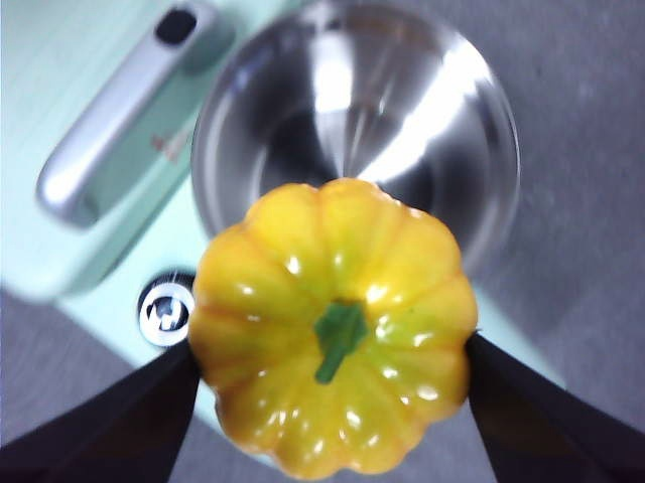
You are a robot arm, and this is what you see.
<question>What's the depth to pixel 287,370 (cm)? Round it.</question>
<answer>The camera is 10 centimetres from pixel 287,370.</answer>
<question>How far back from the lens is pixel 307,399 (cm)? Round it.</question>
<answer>10 centimetres, roughly.</answer>
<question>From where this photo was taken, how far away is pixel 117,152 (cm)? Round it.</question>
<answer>Pixel 117,152 sits about 26 centimetres away.</answer>
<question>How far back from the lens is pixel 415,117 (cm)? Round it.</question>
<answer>The depth is 26 centimetres.</answer>
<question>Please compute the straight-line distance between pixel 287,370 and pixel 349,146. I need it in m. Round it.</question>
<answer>About 0.20 metres.</answer>
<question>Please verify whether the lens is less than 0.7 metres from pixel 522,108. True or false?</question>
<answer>true</answer>
